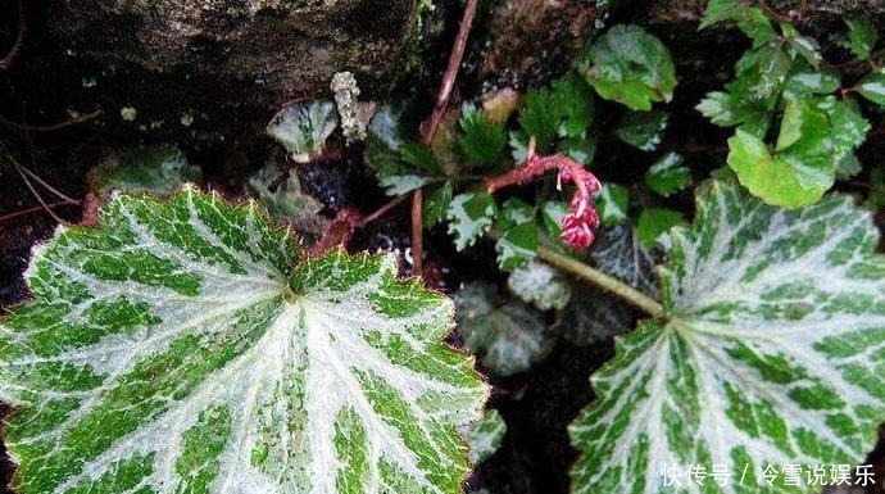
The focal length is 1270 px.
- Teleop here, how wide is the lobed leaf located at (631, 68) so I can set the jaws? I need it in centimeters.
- 1.6 cm
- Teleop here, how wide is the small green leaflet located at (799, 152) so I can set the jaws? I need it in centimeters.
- 1.6 cm
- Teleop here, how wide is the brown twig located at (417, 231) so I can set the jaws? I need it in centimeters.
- 0.2 cm
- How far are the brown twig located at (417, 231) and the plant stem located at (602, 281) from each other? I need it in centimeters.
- 3.6 cm
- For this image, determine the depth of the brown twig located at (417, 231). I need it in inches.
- 8.7 in
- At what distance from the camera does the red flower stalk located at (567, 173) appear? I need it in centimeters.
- 19.1 cm
